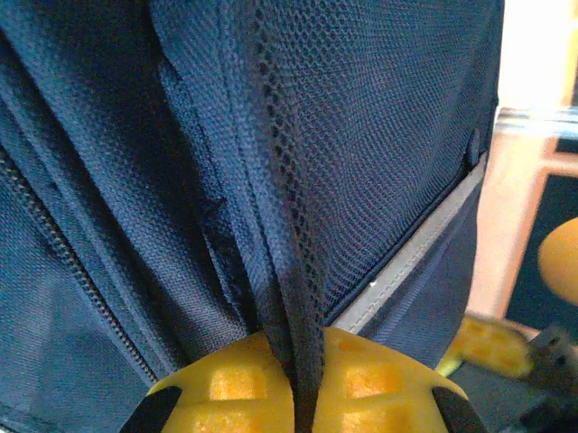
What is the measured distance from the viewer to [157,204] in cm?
8.6

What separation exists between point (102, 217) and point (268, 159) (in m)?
0.043

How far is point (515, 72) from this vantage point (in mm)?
641

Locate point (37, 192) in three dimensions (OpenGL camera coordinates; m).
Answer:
(-0.061, 0.006, -0.086)

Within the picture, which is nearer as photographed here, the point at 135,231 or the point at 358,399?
the point at 358,399

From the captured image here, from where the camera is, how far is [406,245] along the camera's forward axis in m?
0.161

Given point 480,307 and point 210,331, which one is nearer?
point 210,331

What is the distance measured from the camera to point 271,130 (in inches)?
3.00

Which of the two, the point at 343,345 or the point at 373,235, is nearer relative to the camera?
the point at 343,345

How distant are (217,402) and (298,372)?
24 millimetres

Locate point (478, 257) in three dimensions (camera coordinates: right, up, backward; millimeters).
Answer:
(389, -79, -724)

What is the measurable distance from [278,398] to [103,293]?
0.205 ft

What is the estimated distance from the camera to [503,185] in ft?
2.425

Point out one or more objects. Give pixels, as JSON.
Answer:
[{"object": "bag", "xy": [387, 125]}, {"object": "zip", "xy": [64, 253]}]

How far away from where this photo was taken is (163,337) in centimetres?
9.8

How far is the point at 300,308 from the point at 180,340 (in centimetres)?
4.4

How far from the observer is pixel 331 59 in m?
0.098

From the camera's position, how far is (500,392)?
0.522ft
